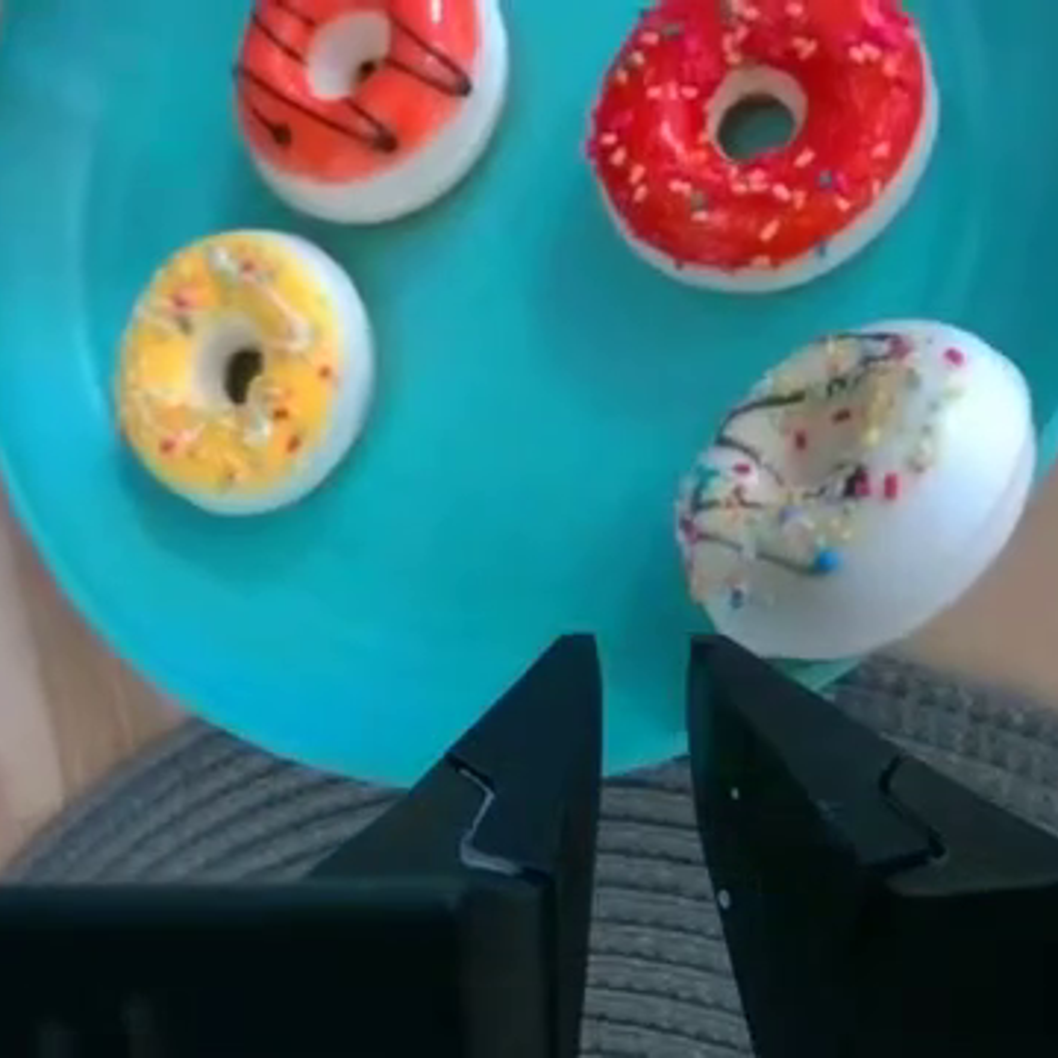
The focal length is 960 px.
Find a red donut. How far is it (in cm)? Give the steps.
Location: (745, 224)
Edge pixels: (589, 145), (930, 145)
Size in pixels = 930 - 589 = 341 px
Actual size ≈ 4.9 cm
Distance = focal length · actual size / size in pixels = 960 · 4.9 / 341 = 13.8 cm
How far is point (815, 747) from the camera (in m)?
0.077
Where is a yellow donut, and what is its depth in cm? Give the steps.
Location: (242, 377)
Edge pixels: (245, 233), (245, 512)
Size in pixels = 512 - 233 = 279 px
Actual size ≈ 4.8 cm
Distance = focal length · actual size / size in pixels = 960 · 4.8 / 279 = 16.5 cm
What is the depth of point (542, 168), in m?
0.165
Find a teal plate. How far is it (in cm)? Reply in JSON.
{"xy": [342, 618], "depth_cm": 16.7}
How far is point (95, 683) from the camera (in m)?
0.192
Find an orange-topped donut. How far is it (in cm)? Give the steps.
Location: (374, 74)
Edge pixels: (239, 111), (498, 111)
Size in pixels = 498 - 239 = 259 px
Actual size ≈ 4.5 cm
Distance = focal length · actual size / size in pixels = 960 · 4.5 / 259 = 16.7 cm
